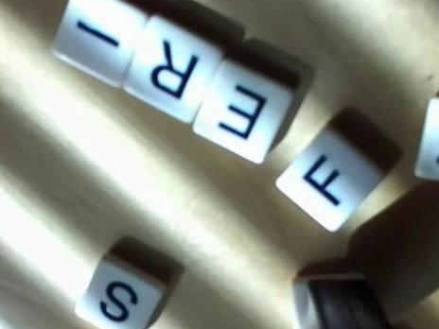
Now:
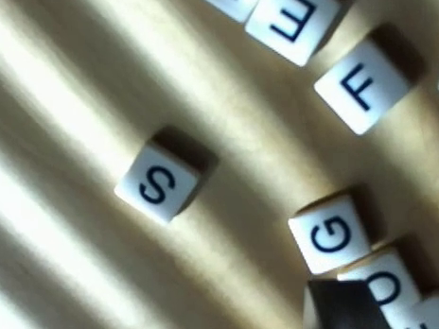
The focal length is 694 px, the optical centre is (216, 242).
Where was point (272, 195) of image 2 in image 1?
[246, 301]
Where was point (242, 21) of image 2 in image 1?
[189, 121]
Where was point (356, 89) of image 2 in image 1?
[322, 183]
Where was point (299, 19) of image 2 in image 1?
[249, 114]
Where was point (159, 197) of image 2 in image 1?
[122, 314]
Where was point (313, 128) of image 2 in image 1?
[282, 227]
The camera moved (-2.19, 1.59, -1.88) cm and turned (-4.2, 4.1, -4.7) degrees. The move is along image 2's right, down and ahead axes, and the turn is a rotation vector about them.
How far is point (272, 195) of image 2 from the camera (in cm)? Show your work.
In image 1: (246, 301)
Lens distortion: small
Corrected for the turn = (246, 301) rotated by (4.2, -4.1, 4.7) degrees = (193, 250)
Disparity in x = 193 - 272 = -79 px
Pixels from centre = 193 - 216 = -23 px
Depth = (focal length * move right - pixels from centre * move ahead) / disparity = (694 * (-2.19) - (-23) * (-1.88)) / (-79) = (-1519.86 - 43.24) / (-79) = -1563.1 / (-79) = 19.8 cm
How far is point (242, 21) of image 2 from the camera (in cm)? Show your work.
In image 1: (189, 121)
Lens distortion: small
Corrected for the turn = (189, 121) rotated by (4.2, -4.1, 4.7) degrees = (151, 63)
Disparity in x = 151 - 242 = -91 px
Pixels from centre = 151 - 216 = -65 px
Depth = (focal length * move right - pixels from centre * move ahead) / disparity = (694 * (-2.19) - (-65) * (-1.88)) / (-91) = (-1519.86 - 122.2) / (-91) = -1642.06 / (-91) = 18.0 cm
